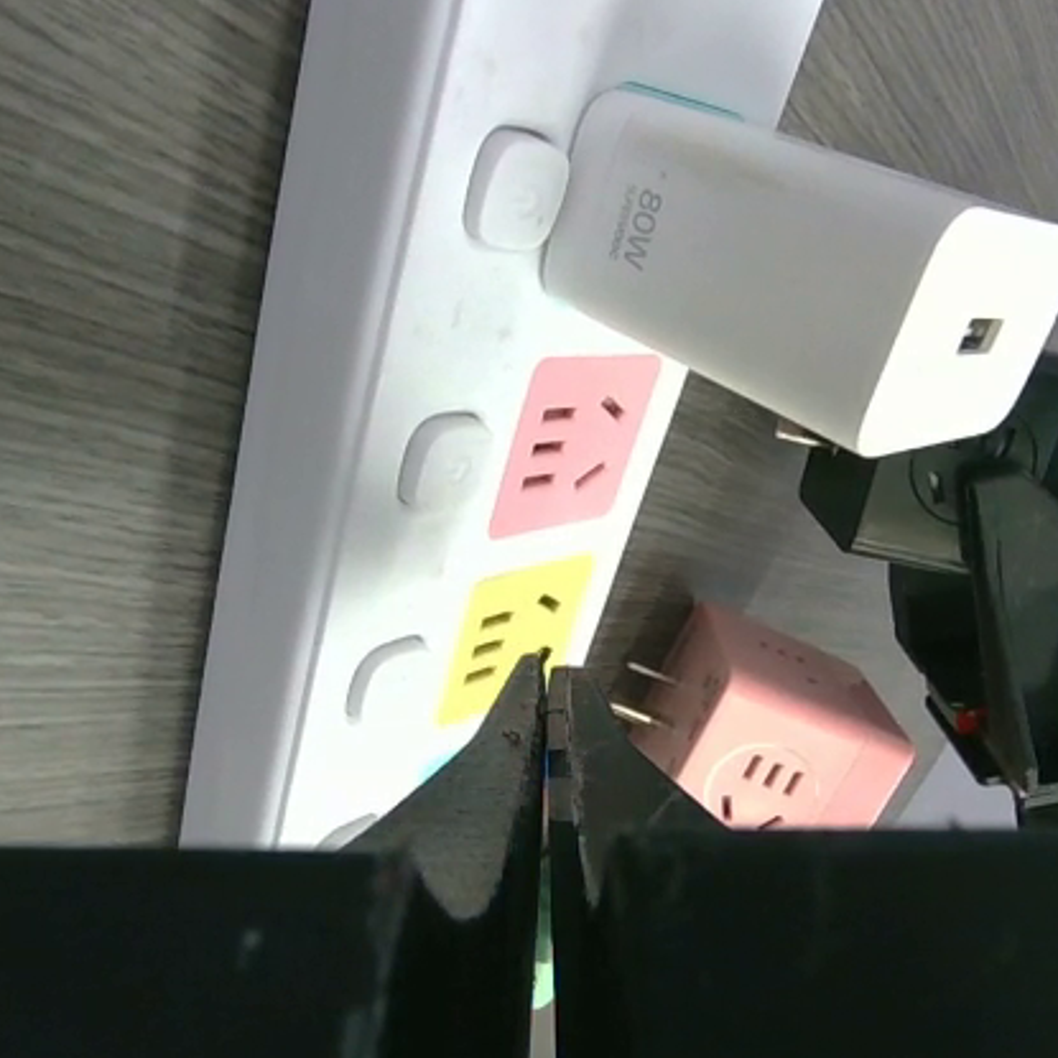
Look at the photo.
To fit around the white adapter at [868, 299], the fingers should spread 0.030 m.
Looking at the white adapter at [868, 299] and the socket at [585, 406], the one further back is the socket.
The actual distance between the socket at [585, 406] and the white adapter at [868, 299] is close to 0.066 m.
